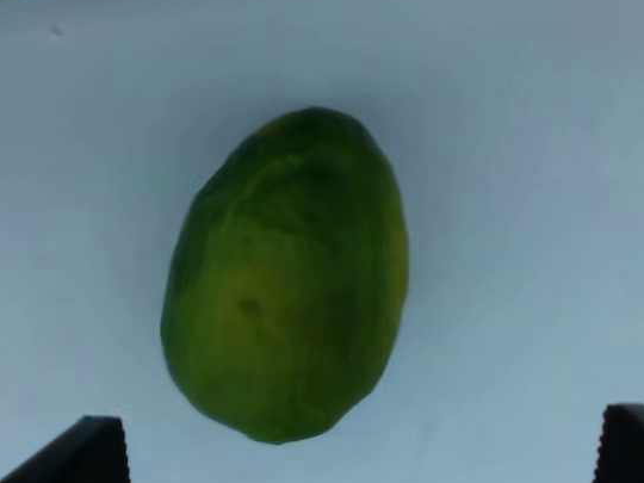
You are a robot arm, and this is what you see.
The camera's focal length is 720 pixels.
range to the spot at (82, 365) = 0.192 m
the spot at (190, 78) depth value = 0.190 m
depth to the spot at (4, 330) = 0.191 m
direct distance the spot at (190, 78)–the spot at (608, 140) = 0.112 m
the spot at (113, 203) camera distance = 0.191 m
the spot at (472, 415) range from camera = 0.197 m
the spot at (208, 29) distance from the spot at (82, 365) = 0.093 m
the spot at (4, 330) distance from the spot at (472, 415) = 0.126 m
